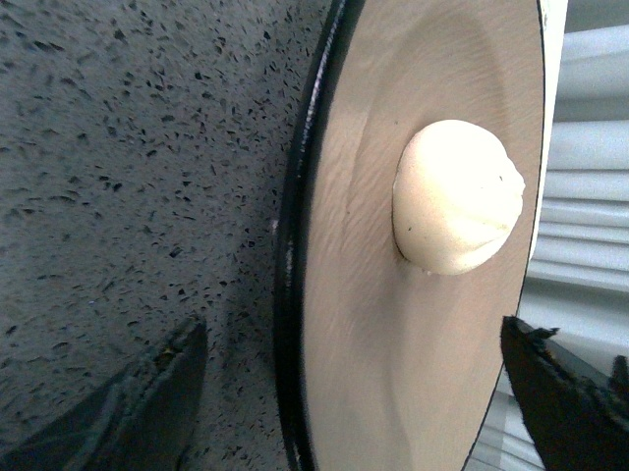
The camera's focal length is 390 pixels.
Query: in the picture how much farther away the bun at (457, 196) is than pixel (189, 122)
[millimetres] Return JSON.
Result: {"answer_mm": 26}
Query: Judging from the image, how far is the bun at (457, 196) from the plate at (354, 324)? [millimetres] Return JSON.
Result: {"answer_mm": 53}
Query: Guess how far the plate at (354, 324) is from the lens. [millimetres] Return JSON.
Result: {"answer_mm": 129}
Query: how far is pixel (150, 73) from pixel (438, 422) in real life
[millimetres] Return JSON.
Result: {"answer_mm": 172}
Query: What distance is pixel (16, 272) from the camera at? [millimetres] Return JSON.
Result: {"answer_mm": 74}
